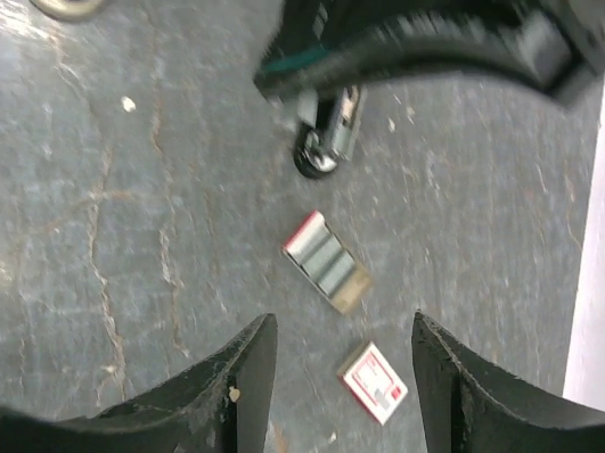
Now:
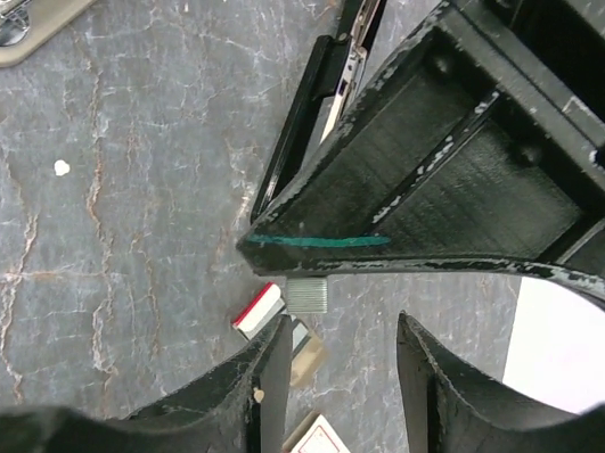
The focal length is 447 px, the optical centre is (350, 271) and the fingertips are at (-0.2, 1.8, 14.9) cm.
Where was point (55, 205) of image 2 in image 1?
[125, 136]
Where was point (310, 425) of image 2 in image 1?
[363, 351]
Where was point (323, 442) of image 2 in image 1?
[376, 370]
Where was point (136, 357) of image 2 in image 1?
[198, 274]
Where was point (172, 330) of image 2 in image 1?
[228, 252]
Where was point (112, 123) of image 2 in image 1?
[167, 66]
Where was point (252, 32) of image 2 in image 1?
out of view
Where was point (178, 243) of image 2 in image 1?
[229, 172]
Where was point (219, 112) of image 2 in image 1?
[258, 55]
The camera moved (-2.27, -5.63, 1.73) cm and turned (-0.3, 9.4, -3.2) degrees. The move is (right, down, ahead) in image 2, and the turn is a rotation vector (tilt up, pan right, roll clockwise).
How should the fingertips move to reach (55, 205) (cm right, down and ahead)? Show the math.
Same point in image 1: (125, 136)
Lens distortion: small
Corrected for the turn = (125, 136) rotated by (0.3, -9.4, 3.2) degrees = (33, 103)
Disparity in y = 103 − 205 = -102 px
Pixels from centre = 103 − 271 = -168 px
Depth = (focal length × move down − pixels from centre × move ahead) / disparity = (447 × (-5.63) − (-168) × 1.73) / (-102) = (-2516.61 − (-290.64)) / (-102) = -2225.97 / (-102) = 21.8 cm
Right of the camera ≈ -14.5 cm
Down from the camera ≈ -3.3 cm
From the fingertips = (right, down, depth) − fingertips = (-14.5, -3.3, 21.8) − (-0.2, 1.8, 14.9) = (-14.3, -5.1, 6.9) cm
Is that point where the fingertips would close? no
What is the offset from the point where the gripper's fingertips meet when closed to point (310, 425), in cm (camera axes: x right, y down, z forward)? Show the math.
Same point in image 1: (363, 351)
Lens distortion: small
Corrected for the turn = (363, 351) rotated by (0.3, -9.4, 3.2) degrees = (285, 348)
Disparity in y = 348 − 425 = -77 px
Pixels from centre = 348 − 271 = 77 px
Depth = (focal length × move down − pixels from centre × move ahead) / disparity = (447 × (-5.63) − 77 × 1.73) / (-77) = (-2516.61 − 133.21) / (-77) = -2649.82 / (-77) = 34.4 cm
Right of the camera = (x − centre x) × depth / focal length = (310 − 350) × 34.4 / 447 = -3.1 cm
Down from the camera = (y − centre y) × depth / focal length = (425 − 271) × 34.4 / 447 = 11.9 cm
From the fingertips = (right, down, depth) − fingertips = (-3.1, 11.9, 34.4) − (-0.2, 1.8, 14.9) = (-2.9, 10.1, 19.5) cm
Is that point where the fingertips would close? no
